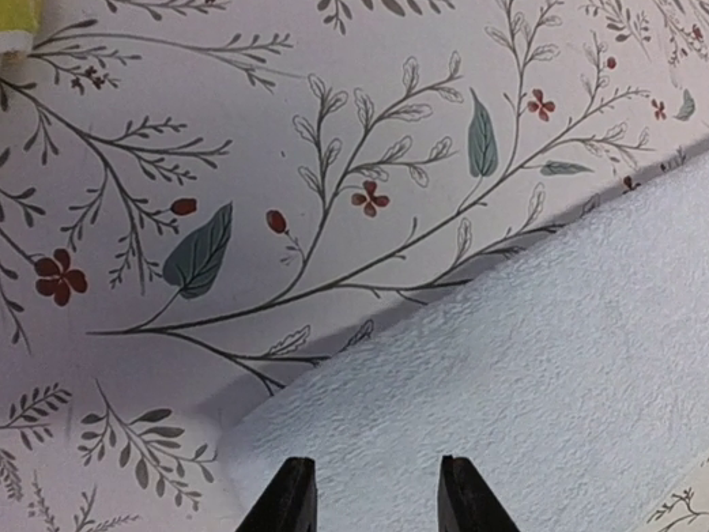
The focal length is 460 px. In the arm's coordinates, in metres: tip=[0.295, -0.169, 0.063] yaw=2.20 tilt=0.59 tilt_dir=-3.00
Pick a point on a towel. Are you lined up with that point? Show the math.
Towel: pixel (594, 365)
Spot straight below the gripper: (325, 407)
Offset right in the image ≈ 0.115 m
Offset up in the image ≈ 0.005 m
Image right, in the arm's axes = (cos(yaw), sin(yaw)) = (cos(2.20), sin(2.20)) = (-0.589, 0.808)
Image up, in the arm's axes = (-sin(yaw), cos(yaw)) = (-0.808, -0.589)
Move = offset right × image right + offset up × image up = 0.115 × (-0.589, 0.808) + 0.005 × (-0.808, -0.589) = (-0.072, 0.090) m
Goal = tip + move = (0.295, -0.169) + (-0.072, 0.090) = (0.223, -0.079) m
Distance to move = √((-0.072)² + 0.090²) = 0.115 m
Lined up (within 0.02 m)? 0.115 ≥ 0.02, so no
